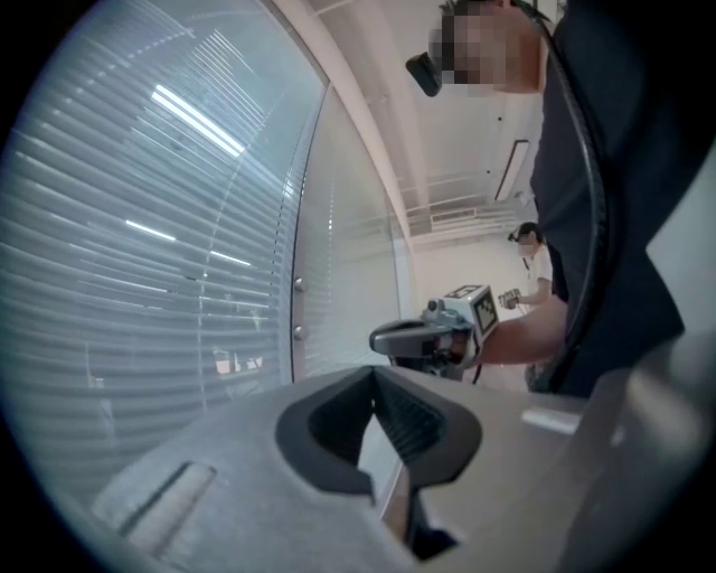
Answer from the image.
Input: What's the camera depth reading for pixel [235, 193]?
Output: Around 218 mm
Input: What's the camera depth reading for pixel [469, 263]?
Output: Around 3107 mm
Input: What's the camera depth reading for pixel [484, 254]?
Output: Around 3047 mm
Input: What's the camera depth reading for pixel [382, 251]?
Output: Around 1026 mm
